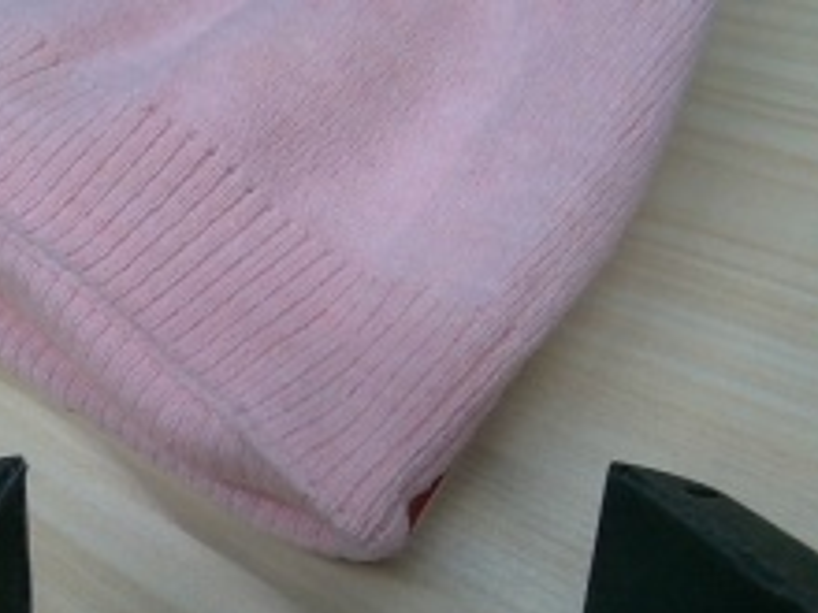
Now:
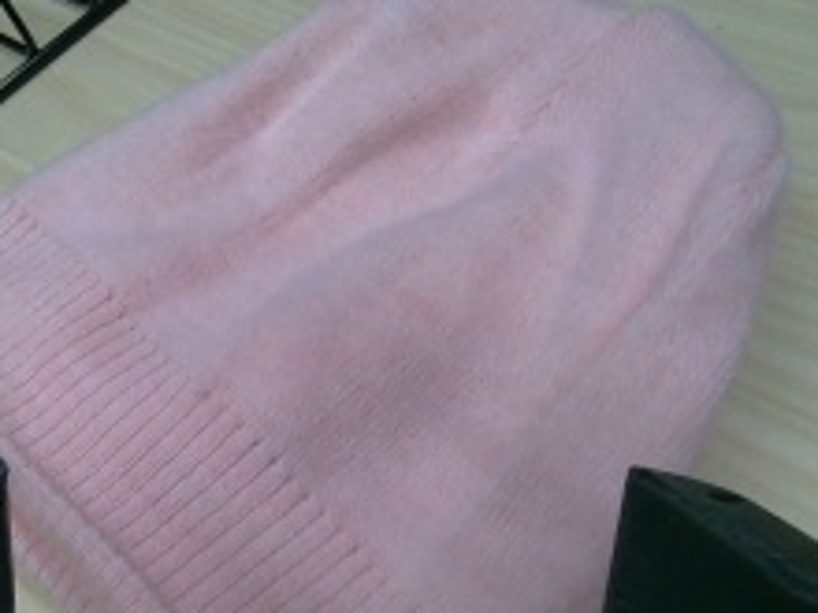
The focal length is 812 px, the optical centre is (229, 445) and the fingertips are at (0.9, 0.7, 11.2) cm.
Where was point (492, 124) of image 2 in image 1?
out of view
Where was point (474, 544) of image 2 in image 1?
[454, 217]
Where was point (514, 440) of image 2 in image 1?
[485, 124]
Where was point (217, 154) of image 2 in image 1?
out of view
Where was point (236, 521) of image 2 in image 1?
[194, 236]
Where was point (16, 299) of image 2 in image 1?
out of view
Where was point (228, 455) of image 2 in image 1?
[181, 167]
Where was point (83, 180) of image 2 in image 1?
out of view
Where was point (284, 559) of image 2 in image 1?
[251, 266]
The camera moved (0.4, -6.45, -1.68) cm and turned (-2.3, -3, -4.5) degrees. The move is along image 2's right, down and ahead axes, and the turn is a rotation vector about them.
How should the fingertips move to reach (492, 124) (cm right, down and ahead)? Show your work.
In image 1: out of view, so can't triangulate
Depth ≈ 21.4 cm
Right of the camera = (x - centre x) * depth / focal length = (492 - 229) * 21.4 / 812 = 6.9 cm
Down from the camera = (y - centre y) * depth / focal length = (124 - 445) * 21.4 / 812 = -8.5 cm
Offset = (right, down, depth) - fingertips = (6.9, -8.5, 21.4) - (0.9, 0.7, 11.2) = (6.0, -9.2, 10.2) cm
Would the fingertips close on that exact spot? no
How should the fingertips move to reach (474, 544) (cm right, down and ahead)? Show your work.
In image 1: (454, 217)
Lens distortion: small
Without the rotation = (454, 217) rotated by (2.3, 3, 4.5) degrees = (523, 198)
Disparity in y = 198 - 544 = -346 px
Pixels from centre = 198 - 445 = -247 px
Depth = (focal length * move down - pixels from centre * move ahead) / disparity = (812 * (-6.45) - (-247) * (-1.68)) / (-346) = (-5237.4 - 414.96) / (-346) = -5652.36 / (-346) = 16.3 cm
Right of the camera = (x - centre x) * depth / focal length = (474 - 229) * 16.3 / 812 = 4.9 cm
Down from the camera = (y - centre y) * depth / focal length = (544 - 445) * 16.3 / 812 = 2.0 cm
Offset = (right, down, depth) - fingertips = (4.9, 2.0, 16.3) - (0.9, 0.7, 11.2) = (4.0, 1.3, 5.1) cm
Would the fingertips close on that exact spot? no
